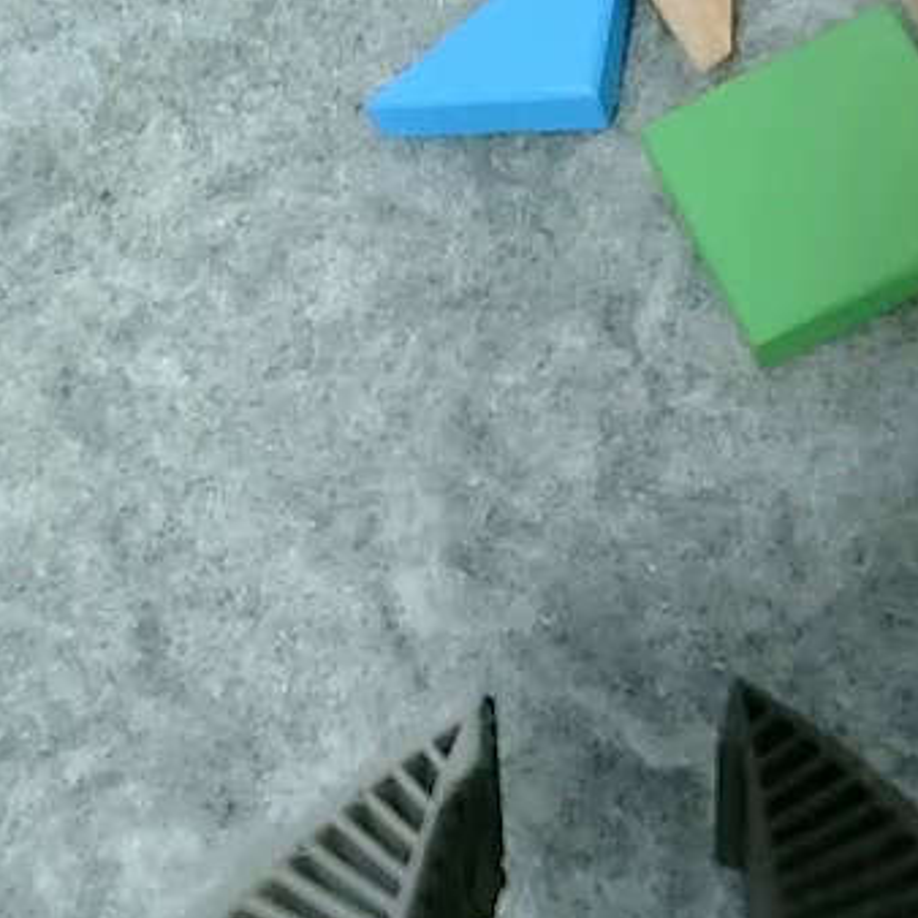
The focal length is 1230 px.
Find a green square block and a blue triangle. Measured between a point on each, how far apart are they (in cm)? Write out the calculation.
Green square block: pixel (827, 175), depth ≈ 14.6 cm
Blue triangle: pixel (530, 63), depth ≈ 16.1 cm
Offset across the image ≈ 4.0 cm
Depth offset = 16.1 − 14.6 = 1.5 cm
Straight-line distance = √(offset across the image² + depth offset²) = √(4.0² + 1.5²) = 4.3 cm
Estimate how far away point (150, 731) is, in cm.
15.9
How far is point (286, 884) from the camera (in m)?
0.10
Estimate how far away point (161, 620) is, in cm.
16.2
